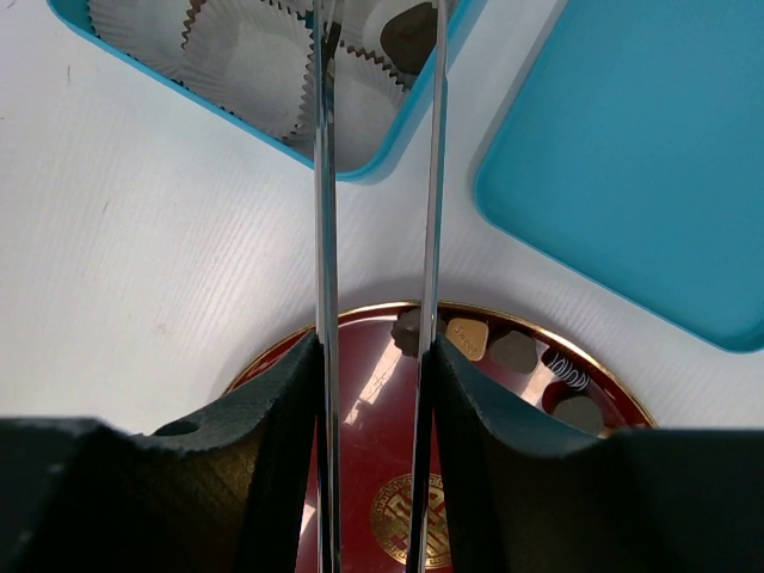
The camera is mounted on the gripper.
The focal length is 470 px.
Q: Distance from the jaw tips to the chocolate at (410,35) along the approach axis in meters? Roughly is fine.
A: 0.16 meters ahead.
Q: Tell me if the tool tip is pointed at the chocolate at (410,35) with no more than 0.02 meters of miss.
A: no
